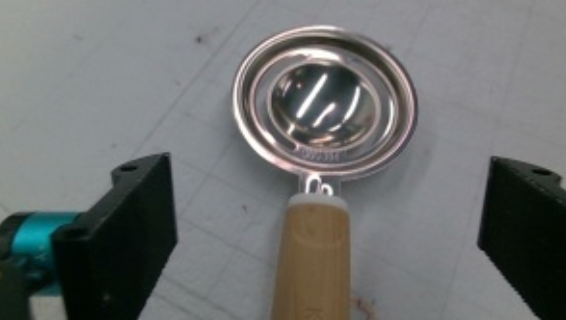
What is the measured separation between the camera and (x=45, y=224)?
0.078 m

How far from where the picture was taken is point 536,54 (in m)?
0.199

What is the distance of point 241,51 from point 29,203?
10.6 cm

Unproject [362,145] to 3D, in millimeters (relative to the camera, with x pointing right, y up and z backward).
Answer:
(31, 6, -161)

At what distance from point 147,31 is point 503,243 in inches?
6.84

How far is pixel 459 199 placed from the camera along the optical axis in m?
0.156

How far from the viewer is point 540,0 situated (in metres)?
0.220

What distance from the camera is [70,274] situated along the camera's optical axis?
6.7cm

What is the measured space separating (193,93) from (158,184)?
0.091 meters

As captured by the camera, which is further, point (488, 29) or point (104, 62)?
point (488, 29)

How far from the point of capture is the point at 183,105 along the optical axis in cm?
17.5

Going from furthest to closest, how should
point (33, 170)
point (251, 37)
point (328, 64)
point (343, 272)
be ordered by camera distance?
point (251, 37)
point (328, 64)
point (33, 170)
point (343, 272)

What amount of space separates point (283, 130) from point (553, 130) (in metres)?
0.115

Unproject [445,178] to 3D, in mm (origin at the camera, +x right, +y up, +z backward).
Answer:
(63, -7, -160)

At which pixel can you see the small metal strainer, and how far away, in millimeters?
(322, 106), 169 millimeters

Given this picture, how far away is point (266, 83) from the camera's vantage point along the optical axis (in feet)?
0.555

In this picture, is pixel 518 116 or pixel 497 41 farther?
pixel 497 41

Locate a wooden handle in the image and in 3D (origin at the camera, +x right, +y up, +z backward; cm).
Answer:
(308, 297), at (0.7, -3.8, -11.7)

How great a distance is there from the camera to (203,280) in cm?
13.6
